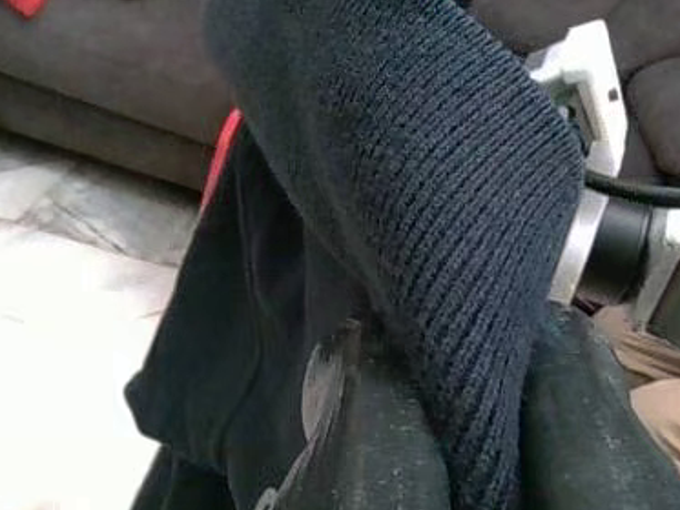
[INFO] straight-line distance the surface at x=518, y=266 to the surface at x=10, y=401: 113 centimeters.
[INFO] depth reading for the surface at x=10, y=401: 107 centimeters.
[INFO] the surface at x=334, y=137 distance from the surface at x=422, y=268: 2 centimeters.
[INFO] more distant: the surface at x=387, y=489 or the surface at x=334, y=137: The surface at x=334, y=137.
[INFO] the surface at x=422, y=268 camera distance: 7 centimeters.
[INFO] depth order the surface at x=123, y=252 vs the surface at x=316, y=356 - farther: The surface at x=123, y=252.
